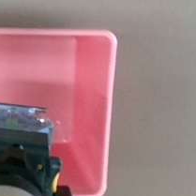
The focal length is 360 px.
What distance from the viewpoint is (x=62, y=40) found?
275 millimetres

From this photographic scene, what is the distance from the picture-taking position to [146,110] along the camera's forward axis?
0.312 metres

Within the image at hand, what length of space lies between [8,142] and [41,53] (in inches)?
5.33

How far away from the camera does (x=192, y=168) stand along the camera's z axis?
34.1cm

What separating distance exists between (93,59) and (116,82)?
2.27 inches

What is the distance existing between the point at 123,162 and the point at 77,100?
0.075 meters

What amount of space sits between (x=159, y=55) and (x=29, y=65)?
0.342 ft

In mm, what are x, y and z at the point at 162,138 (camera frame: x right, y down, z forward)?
(53, 34, 324)

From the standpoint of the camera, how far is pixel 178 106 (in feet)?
1.048

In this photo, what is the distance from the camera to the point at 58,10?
269mm

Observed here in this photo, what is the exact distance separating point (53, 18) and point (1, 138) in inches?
5.62

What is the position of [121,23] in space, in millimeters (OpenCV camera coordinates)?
(17, -58, 285)

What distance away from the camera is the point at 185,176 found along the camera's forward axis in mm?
341

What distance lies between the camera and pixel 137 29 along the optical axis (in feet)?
0.951

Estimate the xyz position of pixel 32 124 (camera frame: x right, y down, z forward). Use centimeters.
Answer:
(-3.0, 1.2, 16.4)

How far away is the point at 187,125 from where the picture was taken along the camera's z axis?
32.7cm

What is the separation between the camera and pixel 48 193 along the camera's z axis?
14.3 cm

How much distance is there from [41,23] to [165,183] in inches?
7.05
